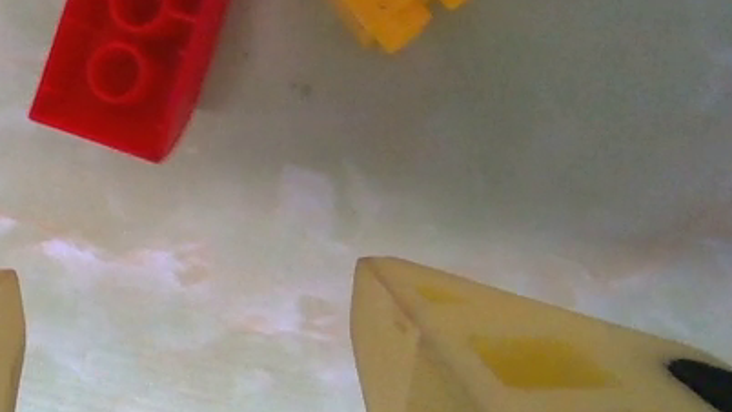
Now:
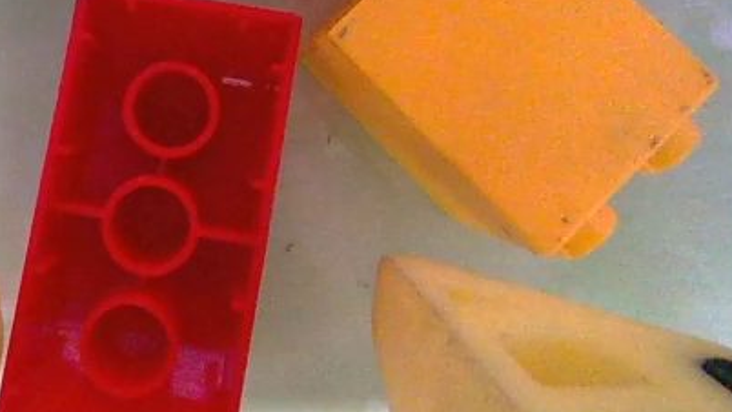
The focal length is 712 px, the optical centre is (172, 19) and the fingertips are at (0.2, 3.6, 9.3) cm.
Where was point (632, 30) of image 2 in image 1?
out of view
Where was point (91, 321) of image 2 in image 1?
[97, 55]
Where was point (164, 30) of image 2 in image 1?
out of view
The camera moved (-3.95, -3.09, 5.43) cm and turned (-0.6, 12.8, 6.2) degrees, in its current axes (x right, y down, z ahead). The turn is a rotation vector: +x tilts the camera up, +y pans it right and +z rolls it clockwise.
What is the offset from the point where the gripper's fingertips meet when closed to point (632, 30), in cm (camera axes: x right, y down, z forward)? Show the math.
In image 1: out of view, so can't triangulate
Estimated depth ≈ 8.9 cm
Right of the camera = (x - centre x) * depth / focal length = (632 - 172) * 8.9 / 712 = 5.8 cm
Down from the camera = (y - centre y) * depth / focal length = (30 - 19) * 8.9 / 712 = 0.1 cm
From the fingertips = (right, down, depth) - fingertips = (5.8, 0.1, 8.9) - (0.2, 3.6, 9.3) = (5.6, -3.5, -0.4) cm
Between the fingers? no
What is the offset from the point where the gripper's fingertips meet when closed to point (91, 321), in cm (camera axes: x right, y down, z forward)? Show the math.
In image 1: (97, 55)
Lens distortion: small
Without the rotation = (97, 55) rotated by (0.6, -12.8, -6.2) degrees = (-66, 66)
Parallax in y = 66 - 321 = -255 px
Pixels from centre = 66 - 19 = 47 px
Depth = (focal length * move down - pixels from centre * move ahead) / parallax = (712 * (-3.09) - 47 * 5.43) / (-255) = (-2200.08 - 255.21) / (-255) = -2455.29 / (-255) = 9.6 cm
Right of the camera = (x - centre x) * depth / focal length = (91 - 172) * 9.6 / 712 = -1.1 cm
Down from the camera = (y - centre y) * depth / focal length = (321 - 19) * 9.6 / 712 = 4.1 cm
From the fingertips = (right, down, depth) - fingertips = (-1.1, 4.1, 9.6) - (0.2, 3.6, 9.3) = (-1.3, 0.5, 0.3) cm
Between the fingers? yes
